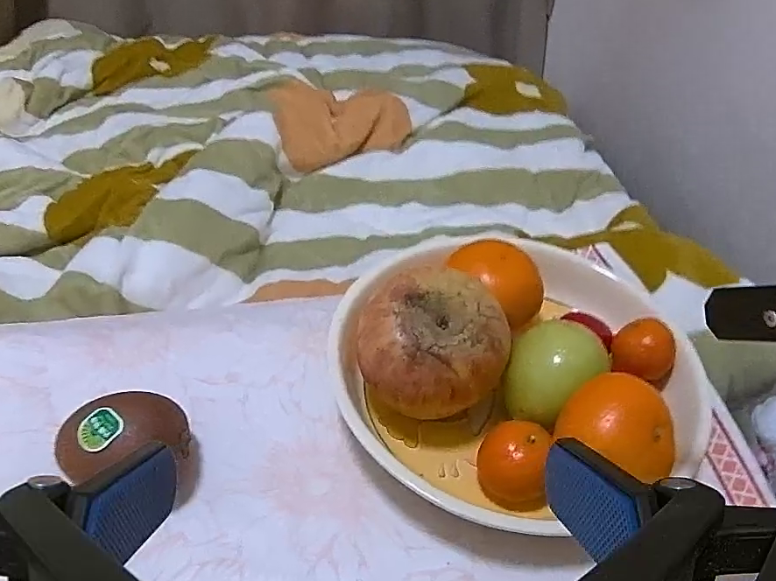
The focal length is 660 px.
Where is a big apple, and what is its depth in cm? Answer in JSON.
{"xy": [432, 345], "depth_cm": 27.8}
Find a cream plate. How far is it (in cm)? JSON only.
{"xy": [694, 384], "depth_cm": 31.0}
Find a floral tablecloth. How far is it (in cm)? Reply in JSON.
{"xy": [274, 515], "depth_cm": 27.8}
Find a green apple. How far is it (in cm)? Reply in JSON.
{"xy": [554, 371], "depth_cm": 28.8}
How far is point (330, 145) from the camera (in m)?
0.876
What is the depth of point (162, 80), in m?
1.029
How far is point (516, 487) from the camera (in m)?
0.270
